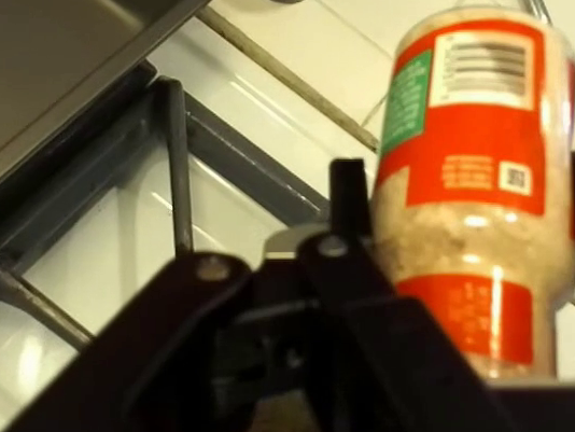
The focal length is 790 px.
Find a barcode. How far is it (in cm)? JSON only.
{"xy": [481, 72], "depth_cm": 16.4}
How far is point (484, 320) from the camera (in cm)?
13.6
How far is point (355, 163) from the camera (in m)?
0.16
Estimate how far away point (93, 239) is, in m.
0.36
